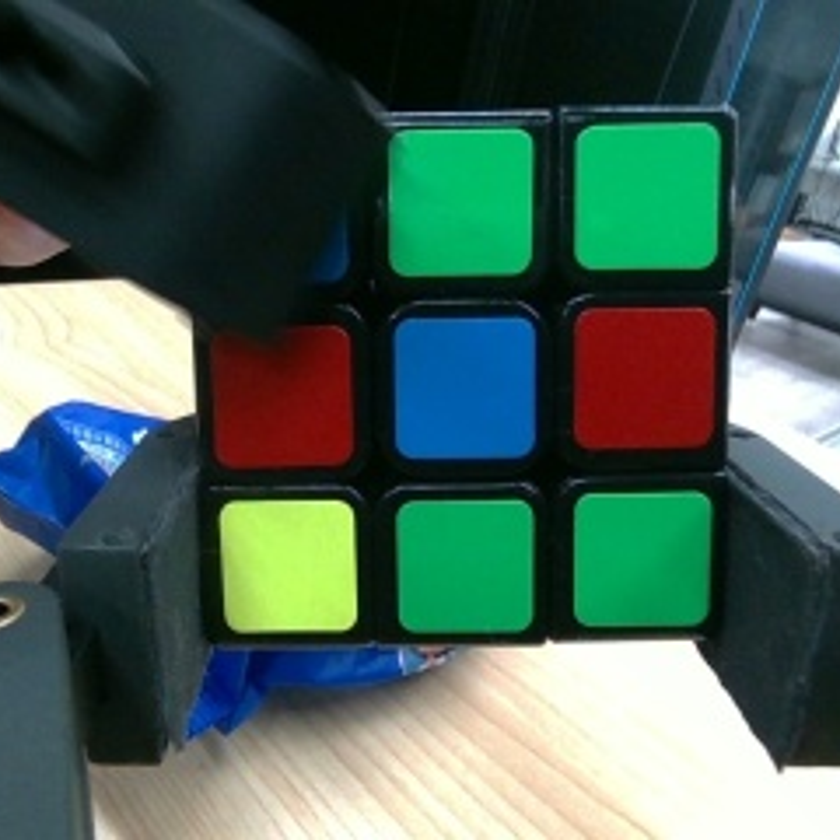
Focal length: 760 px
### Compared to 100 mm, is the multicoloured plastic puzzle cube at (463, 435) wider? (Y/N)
N.

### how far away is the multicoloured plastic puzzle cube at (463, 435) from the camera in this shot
8.2 cm, roughly.

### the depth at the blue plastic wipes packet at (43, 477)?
21.4 cm from the camera.

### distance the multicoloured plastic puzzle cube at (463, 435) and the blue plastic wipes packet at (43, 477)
About 16.9 cm, straight-line.

